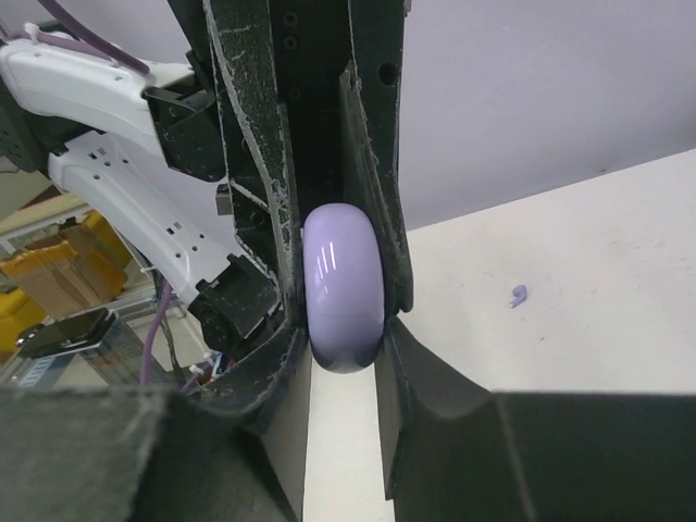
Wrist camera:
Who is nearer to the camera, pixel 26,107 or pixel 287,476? That would be pixel 287,476.
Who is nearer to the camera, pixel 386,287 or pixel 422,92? That would be pixel 386,287.
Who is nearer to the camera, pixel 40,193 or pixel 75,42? That would be pixel 75,42.
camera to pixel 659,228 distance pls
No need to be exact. It's about 52 centimeters away.
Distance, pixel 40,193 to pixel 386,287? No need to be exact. It's about 258 centimeters.
